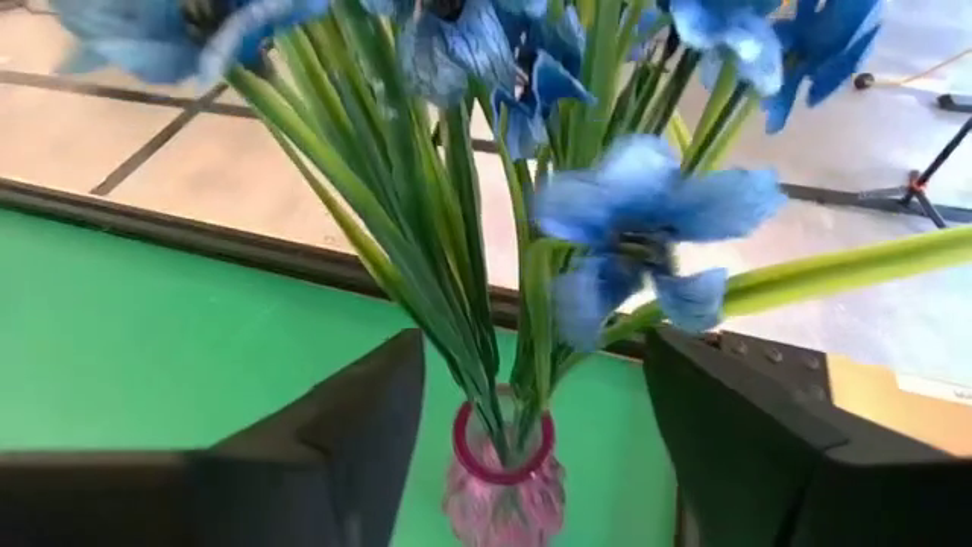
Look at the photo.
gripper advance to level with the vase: 6.1 centimeters
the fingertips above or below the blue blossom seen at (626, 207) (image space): below
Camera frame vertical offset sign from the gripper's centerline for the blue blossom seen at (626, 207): up
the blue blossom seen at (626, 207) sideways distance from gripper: 1.5 centimeters right
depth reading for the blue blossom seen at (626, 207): 8.7 centimeters
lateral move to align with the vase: 0.2 centimeters left
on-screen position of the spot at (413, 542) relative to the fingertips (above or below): below
